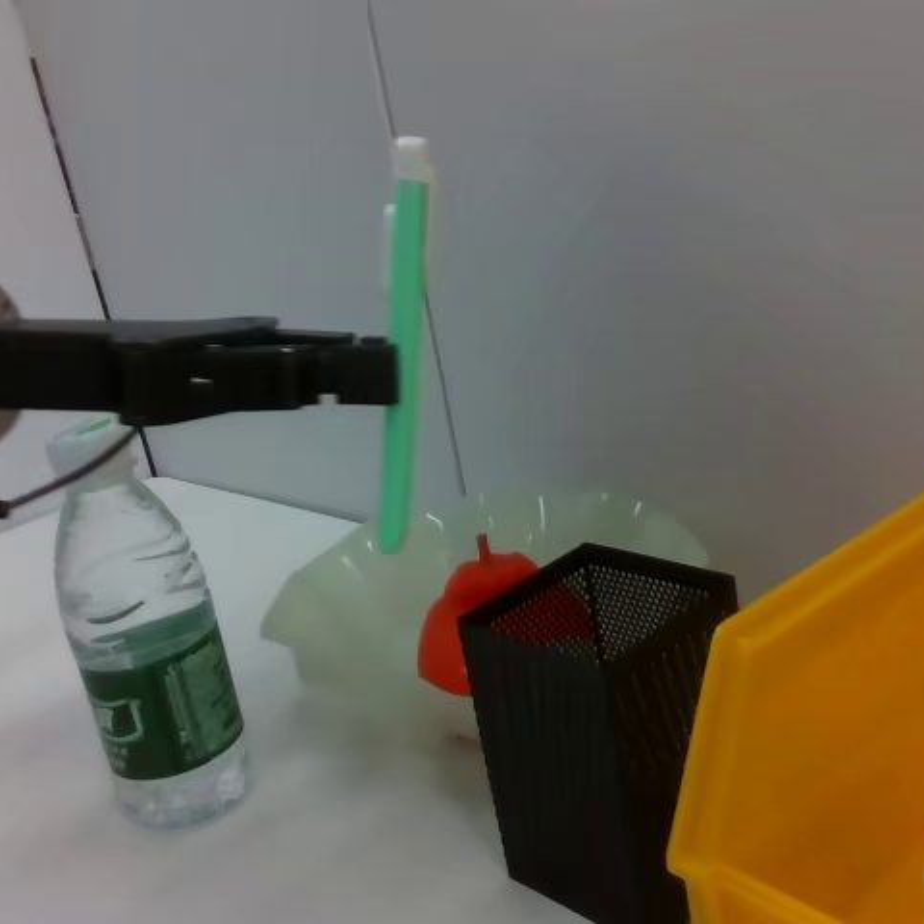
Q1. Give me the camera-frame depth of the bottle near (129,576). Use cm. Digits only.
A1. 48.1

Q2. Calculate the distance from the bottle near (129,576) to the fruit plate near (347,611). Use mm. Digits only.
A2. 157

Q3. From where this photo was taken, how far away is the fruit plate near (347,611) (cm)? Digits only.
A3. 61.8

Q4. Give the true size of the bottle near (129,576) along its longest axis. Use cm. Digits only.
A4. 16.1

